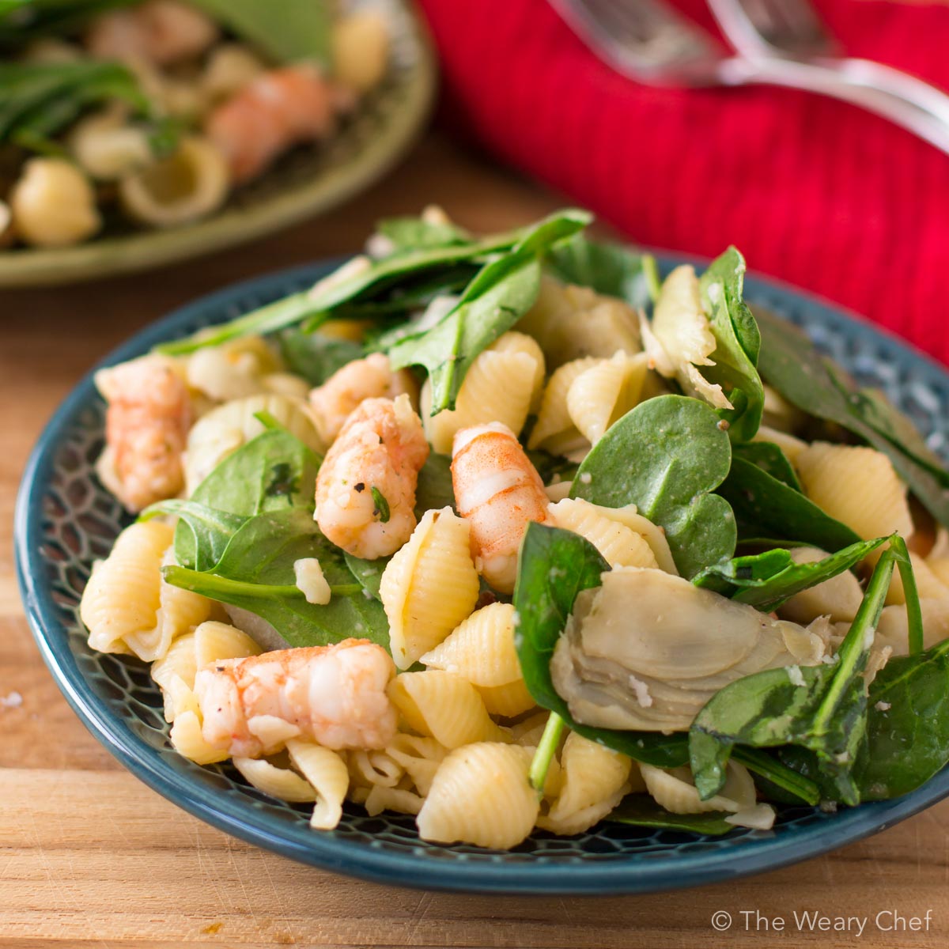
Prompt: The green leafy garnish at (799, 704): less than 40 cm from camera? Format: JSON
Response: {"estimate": true}

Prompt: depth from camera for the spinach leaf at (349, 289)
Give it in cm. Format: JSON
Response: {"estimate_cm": 37.7}

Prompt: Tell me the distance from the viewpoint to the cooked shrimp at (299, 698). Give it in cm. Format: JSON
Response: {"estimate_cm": 29.9}

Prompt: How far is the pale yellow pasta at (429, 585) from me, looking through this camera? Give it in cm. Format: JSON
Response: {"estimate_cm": 30.8}

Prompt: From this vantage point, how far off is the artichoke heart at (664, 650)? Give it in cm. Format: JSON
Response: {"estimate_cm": 30.3}

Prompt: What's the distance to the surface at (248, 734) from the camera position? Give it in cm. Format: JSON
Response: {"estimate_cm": 29.9}

